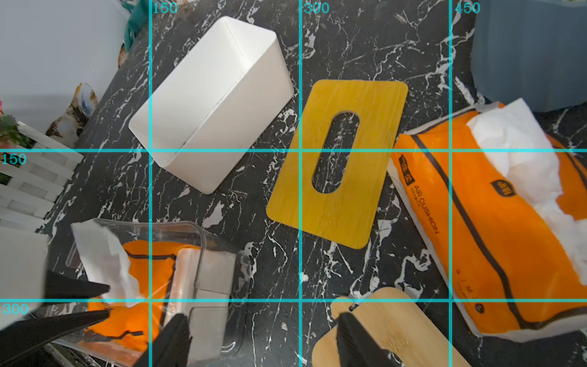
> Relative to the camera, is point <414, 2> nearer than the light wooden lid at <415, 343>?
No.
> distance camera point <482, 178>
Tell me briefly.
20.1 cm from the camera.
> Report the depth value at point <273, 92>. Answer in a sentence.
The camera is 35.9 cm from point <273, 92>.
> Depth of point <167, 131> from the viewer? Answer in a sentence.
I'd say 39.7 cm.
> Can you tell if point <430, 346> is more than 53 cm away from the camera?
No.
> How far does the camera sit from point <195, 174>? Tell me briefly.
Somewhere near 32.7 cm.
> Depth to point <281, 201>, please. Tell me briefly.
Roughly 33.0 cm.
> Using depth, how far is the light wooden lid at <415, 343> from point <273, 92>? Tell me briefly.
About 30.7 cm, straight-line.
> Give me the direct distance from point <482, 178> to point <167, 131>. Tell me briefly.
approx 40.2 cm
